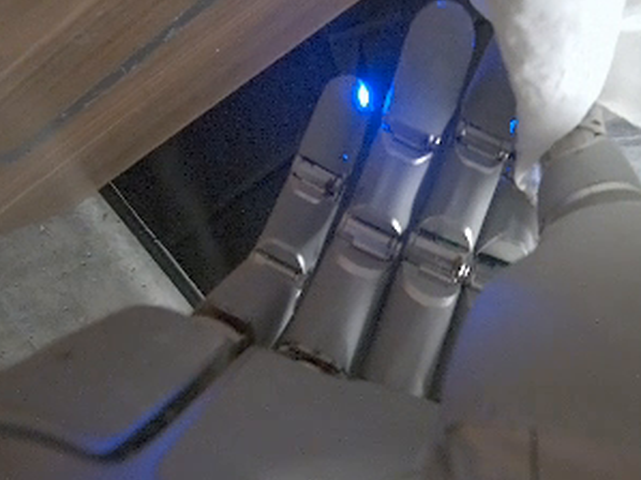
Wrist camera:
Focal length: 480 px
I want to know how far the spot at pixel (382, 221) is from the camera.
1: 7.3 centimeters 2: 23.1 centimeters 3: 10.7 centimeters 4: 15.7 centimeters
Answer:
3
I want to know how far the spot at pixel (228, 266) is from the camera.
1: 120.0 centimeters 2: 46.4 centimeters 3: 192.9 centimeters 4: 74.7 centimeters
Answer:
4
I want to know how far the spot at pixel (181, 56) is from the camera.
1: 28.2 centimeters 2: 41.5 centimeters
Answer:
2
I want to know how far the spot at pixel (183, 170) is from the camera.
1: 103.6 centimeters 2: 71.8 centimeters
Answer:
2
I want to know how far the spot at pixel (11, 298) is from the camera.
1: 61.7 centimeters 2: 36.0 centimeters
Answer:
1
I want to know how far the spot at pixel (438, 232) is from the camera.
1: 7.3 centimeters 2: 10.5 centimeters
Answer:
2
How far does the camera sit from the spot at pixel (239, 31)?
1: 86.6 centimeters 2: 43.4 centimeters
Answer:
2
